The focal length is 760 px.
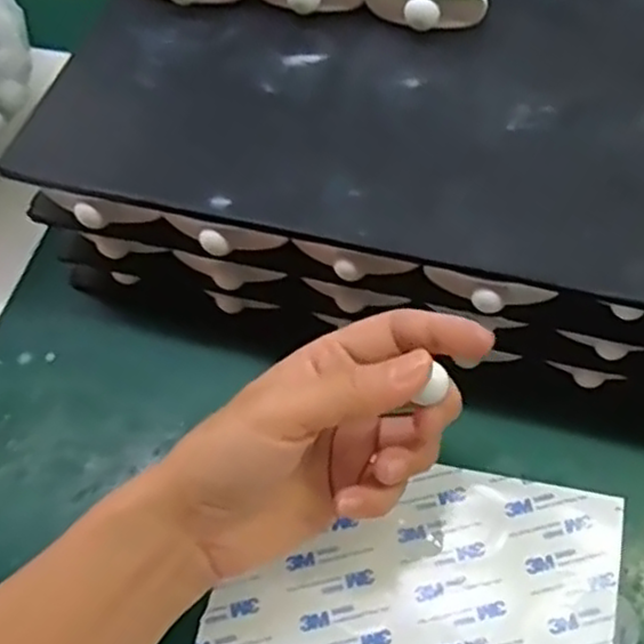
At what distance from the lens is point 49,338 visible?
1.372 ft

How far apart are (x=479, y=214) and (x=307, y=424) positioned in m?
0.122

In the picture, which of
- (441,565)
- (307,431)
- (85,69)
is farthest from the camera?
(85,69)

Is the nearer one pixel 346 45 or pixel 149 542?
pixel 149 542

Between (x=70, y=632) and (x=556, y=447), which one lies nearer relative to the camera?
(x=70, y=632)

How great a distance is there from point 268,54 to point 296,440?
21.2cm

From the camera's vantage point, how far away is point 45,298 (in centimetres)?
43.2

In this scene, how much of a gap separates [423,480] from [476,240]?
0.114m

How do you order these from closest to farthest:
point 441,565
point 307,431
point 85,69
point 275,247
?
point 307,431 < point 441,565 < point 275,247 < point 85,69

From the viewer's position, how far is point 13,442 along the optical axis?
383 mm

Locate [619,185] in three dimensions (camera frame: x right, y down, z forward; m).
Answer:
(0.129, -0.059, 0.325)

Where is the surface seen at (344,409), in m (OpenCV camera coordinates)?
(0.009, 0.032, 0.270)

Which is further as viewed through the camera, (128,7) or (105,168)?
(128,7)

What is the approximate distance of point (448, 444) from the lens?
356 mm

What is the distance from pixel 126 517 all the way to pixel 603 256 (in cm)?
21.1

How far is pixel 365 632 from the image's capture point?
1.036 ft

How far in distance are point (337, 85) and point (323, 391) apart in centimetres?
17.0

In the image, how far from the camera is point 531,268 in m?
0.311

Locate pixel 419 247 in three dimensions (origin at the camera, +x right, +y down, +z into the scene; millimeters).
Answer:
(42, -31, 324)

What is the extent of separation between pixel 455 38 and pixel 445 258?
13.5 cm

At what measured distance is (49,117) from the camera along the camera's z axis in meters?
0.388

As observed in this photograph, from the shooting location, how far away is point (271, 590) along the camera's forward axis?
33.1cm

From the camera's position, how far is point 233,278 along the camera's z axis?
0.379 meters
